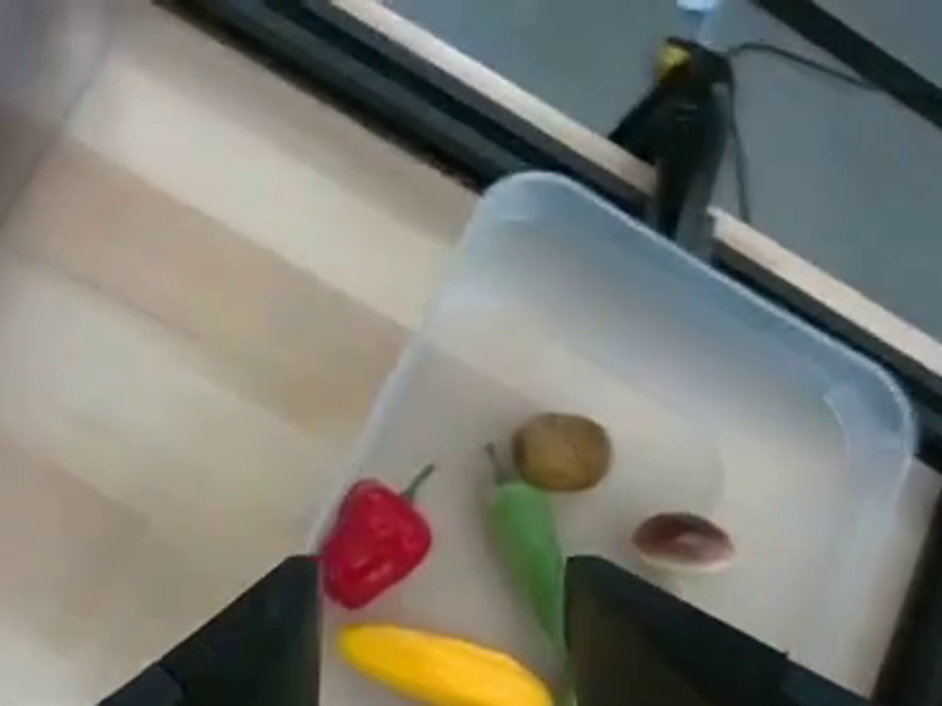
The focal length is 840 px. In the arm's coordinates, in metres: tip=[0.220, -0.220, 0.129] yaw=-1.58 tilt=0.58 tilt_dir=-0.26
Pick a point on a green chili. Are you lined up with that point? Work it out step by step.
Green chili: at (526, 547)
Going straight down, the gripper lands at: (350, 611)
Offset right in the picture ≈ 0.052 m
Offset up in the picture ≈ 0.018 m
Picture right, in the arm's axes = (cos(yaw), sin(yaw)) = (cos(-1.58), sin(-1.58)) = (-0.009, -1.000)
Picture up, in the arm's axes = (-sin(yaw), cos(yaw)) = (1.000, -0.009)
Move = offset right × picture right + offset up × picture up = 0.052 × (-0.009, -1.000) + 0.018 × (1.000, -0.009) = (0.018, -0.052) m
New position = tip + move = (0.220, -0.220) + (0.018, -0.052) = (0.238, -0.272) m
Distance to move = √(0.018² + (-0.052)²) = 0.055 m
Lined up (within 0.02 m)? 0.055 ≥ 0.02, so no
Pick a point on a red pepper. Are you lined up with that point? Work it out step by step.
Red pepper: at (374, 537)
Going straight down, the gripper lands at: (350, 611)
Offset right in the picture ≈ 0.006 m
Offset up in the picture ≈ 0.020 m
Picture right, in the arm's axes = (cos(yaw), sin(yaw)) = (cos(-1.58), sin(-1.58)) = (-0.009, -1.000)
Picture up, in the arm's axes = (-sin(yaw), cos(yaw)) = (1.000, -0.009)
Move = offset right × picture right + offset up × picture up = 0.006 × (-0.009, -1.000) + 0.020 × (1.000, -0.009) = (0.020, -0.006) m
New position = tip + move = (0.220, -0.220) + (0.020, -0.006) = (0.240, -0.226) m
Distance to move = √(0.020² + (-0.006)²) = 0.021 m
Lined up (within 0.02 m)? 0.021 ≥ 0.02, so no
